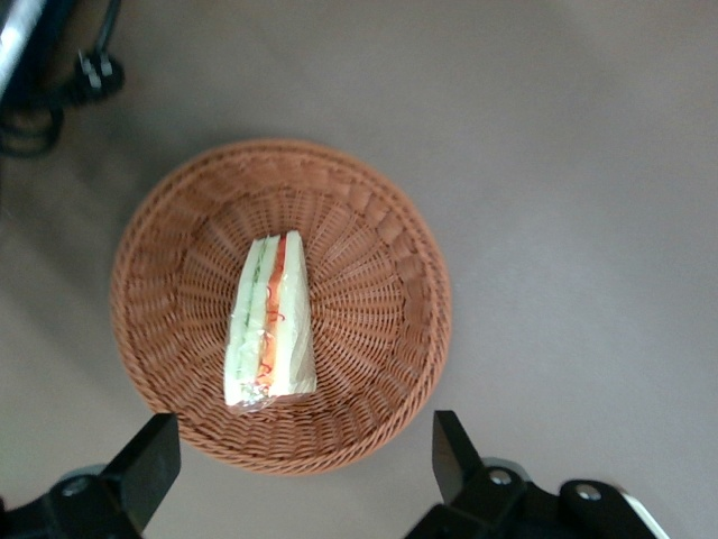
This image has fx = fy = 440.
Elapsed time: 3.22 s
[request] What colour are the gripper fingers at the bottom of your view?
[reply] The gripper fingers are black.
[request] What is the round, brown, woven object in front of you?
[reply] A wicker basket
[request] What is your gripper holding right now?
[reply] Nothing
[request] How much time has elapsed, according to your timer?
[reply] The elapsed time is 3.22 s.
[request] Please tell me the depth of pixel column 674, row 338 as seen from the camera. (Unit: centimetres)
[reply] 42.3 centimetres
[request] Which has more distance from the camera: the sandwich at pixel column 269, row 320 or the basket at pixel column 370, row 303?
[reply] the basket
